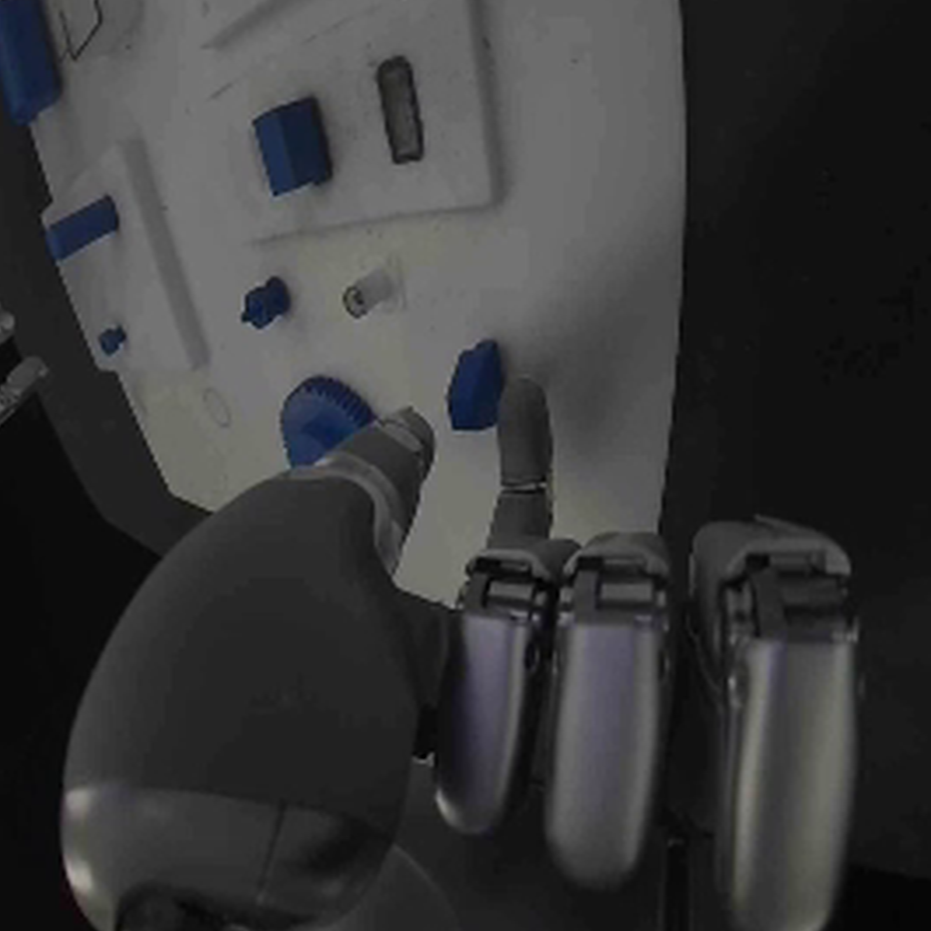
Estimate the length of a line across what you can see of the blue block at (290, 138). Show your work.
Physical span ~ 2.1 cm
Opposite edges: (283, 108), (303, 186)
Apparent span = sqrt((303 - 283)**2 + (186 - 108)**2) = 81 px
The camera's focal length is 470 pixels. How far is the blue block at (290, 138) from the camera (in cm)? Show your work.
Depth = focal length * physical span / apparent span = 470 * 2.1 / 81 = 12.2 cm
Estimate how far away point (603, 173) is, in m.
0.110
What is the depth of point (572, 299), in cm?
13.4
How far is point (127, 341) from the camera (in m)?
0.264
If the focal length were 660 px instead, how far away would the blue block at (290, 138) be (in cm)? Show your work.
Depth = focal length * physical span / apparent span = 660 * 2.1 / 81 = 17.1 cm
